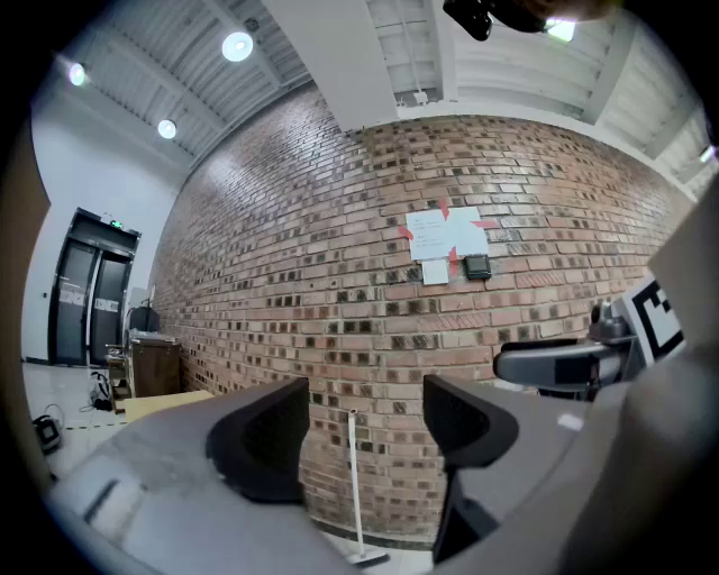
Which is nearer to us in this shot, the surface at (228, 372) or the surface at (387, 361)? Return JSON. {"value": "surface at (387, 361)"}
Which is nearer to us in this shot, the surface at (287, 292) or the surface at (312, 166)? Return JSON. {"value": "surface at (287, 292)"}
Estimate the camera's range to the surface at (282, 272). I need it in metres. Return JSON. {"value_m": 0.791}
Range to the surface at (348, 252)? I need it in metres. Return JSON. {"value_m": 0.696}
